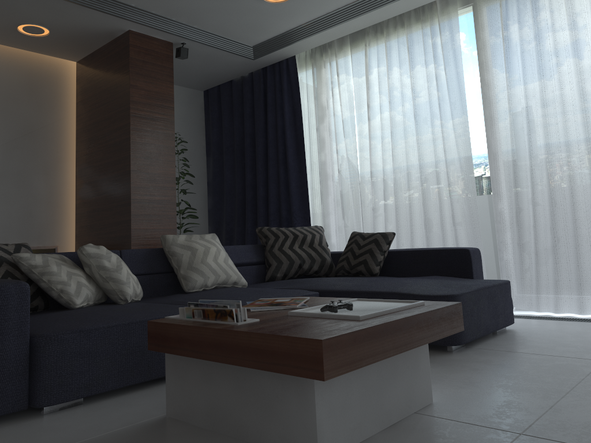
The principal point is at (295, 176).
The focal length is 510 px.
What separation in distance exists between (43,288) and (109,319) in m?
0.54

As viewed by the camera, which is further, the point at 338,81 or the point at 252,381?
the point at 338,81

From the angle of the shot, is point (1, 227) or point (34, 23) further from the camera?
point (1, 227)

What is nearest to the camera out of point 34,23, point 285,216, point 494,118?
point 494,118

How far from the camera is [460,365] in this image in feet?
7.55

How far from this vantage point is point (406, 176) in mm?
4481

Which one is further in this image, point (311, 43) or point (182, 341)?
point (311, 43)

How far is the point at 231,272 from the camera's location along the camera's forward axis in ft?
11.1

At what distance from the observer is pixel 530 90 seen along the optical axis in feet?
12.4

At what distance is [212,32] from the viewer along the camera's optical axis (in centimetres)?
466

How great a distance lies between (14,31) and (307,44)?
2.64 metres

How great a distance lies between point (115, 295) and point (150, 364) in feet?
1.95

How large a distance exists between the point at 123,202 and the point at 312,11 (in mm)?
2309

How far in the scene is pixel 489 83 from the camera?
157 inches

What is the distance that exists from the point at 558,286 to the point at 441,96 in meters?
1.72

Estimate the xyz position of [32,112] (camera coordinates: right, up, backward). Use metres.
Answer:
(-2.55, 0.61, -4.95)

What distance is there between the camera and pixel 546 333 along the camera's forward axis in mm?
2948

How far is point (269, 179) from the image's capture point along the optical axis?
5.46m

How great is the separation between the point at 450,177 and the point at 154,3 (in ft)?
9.08

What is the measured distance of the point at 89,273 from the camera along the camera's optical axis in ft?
8.85

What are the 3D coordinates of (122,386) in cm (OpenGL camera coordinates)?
(-71, -86, -209)

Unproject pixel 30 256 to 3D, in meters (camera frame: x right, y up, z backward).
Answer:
(-1.31, -0.40, -2.52)

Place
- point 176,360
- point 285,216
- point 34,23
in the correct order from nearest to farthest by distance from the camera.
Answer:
1. point 176,360
2. point 34,23
3. point 285,216
